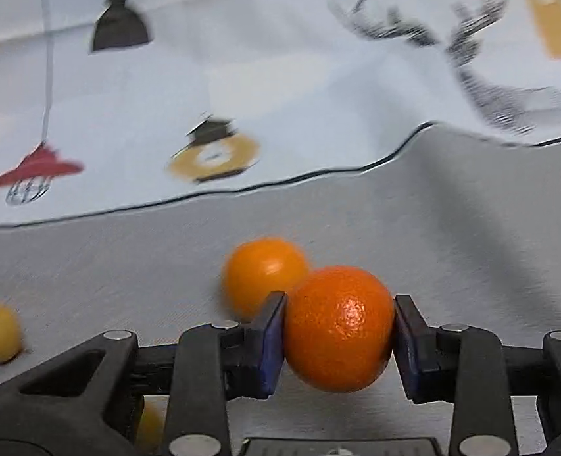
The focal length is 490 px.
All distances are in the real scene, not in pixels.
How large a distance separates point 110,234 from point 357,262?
14.0 cm

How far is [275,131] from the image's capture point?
1.126ft

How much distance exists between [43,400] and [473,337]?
80 millimetres

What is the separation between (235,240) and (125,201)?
8.4 centimetres

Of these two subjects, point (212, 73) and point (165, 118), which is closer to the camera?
point (165, 118)

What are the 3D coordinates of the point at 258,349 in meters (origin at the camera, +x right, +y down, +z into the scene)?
(-0.005, 0.026, 0.104)

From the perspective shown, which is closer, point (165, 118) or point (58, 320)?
point (58, 320)

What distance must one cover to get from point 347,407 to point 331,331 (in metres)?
0.069

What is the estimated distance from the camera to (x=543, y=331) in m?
0.180

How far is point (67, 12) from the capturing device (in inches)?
15.42

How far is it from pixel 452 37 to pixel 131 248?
1.126ft

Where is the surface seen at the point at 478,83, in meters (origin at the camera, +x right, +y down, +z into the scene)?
(0.169, -0.123, 0.386)

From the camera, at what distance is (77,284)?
0.239 metres

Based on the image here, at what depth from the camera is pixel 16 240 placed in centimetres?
27.1

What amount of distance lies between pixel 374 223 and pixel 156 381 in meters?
0.185

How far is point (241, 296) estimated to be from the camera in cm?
20.9

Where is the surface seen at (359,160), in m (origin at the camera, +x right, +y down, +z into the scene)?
(0.050, -0.043, 0.309)

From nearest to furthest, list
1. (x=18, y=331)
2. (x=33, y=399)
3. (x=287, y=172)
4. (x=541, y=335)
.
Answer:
(x=33, y=399), (x=541, y=335), (x=18, y=331), (x=287, y=172)

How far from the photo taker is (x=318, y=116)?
35.6 cm

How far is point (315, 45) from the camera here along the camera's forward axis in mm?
419

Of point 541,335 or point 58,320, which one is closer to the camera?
point 541,335

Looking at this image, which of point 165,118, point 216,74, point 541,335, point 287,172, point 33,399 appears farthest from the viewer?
point 216,74

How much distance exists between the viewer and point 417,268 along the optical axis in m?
0.229
